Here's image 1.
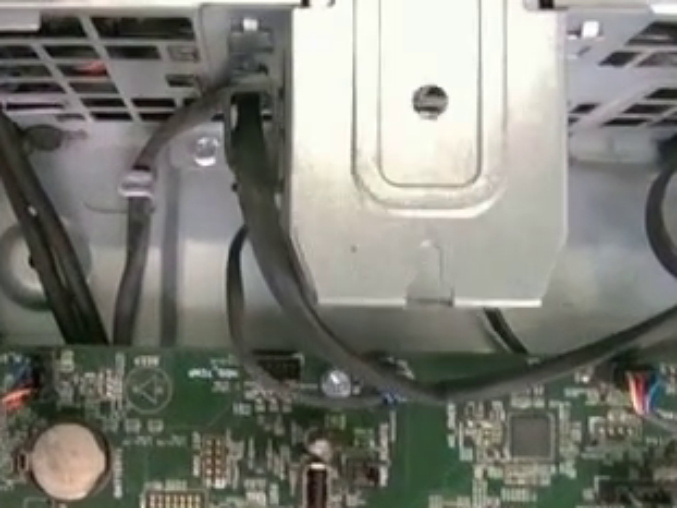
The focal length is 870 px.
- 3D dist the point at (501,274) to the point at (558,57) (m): 0.039
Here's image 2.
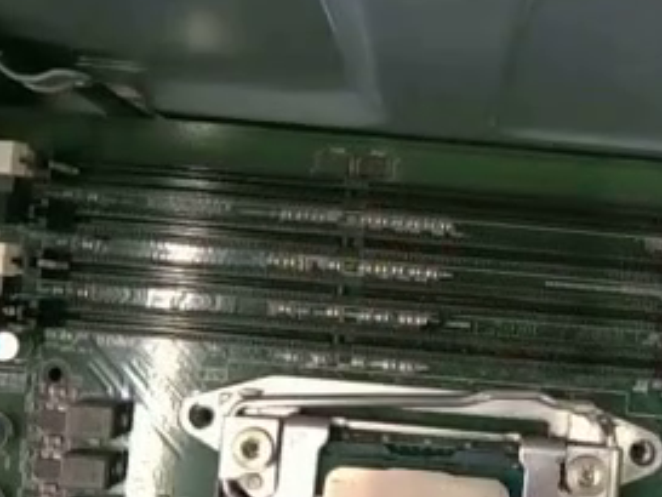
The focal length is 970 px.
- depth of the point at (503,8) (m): 0.121
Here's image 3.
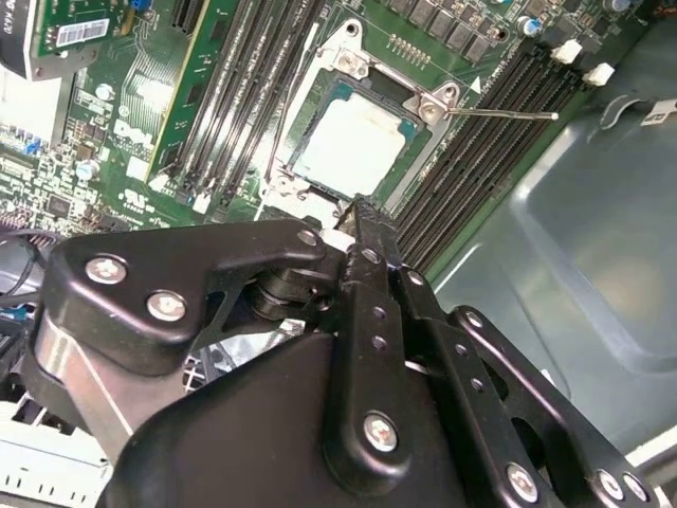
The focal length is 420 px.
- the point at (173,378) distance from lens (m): 0.070
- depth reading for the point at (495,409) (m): 0.081
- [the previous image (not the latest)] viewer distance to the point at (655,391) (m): 0.199
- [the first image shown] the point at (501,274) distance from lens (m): 0.154
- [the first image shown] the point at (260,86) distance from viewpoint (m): 0.173
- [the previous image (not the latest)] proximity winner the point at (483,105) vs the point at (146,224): point at (483,105)
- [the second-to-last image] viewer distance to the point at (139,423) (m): 0.210
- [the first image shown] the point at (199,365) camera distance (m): 0.228
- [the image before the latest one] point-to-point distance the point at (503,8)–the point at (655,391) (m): 0.110
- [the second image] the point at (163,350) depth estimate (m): 0.210
